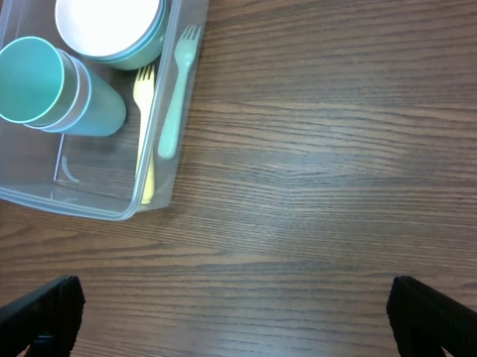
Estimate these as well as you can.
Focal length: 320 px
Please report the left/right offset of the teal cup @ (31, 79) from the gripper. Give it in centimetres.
19.3 to the left

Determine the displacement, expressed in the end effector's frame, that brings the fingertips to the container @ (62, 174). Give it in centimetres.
21.0 to the left, 9.0 down, 28.9 forward

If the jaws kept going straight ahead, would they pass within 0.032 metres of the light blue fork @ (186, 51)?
No.

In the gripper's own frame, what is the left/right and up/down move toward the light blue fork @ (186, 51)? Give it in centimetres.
4.5 to the left, 5.3 up

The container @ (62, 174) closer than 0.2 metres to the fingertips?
No.

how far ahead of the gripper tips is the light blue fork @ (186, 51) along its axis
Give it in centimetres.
26.6

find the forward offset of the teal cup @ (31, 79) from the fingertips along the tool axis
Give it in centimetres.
24.4

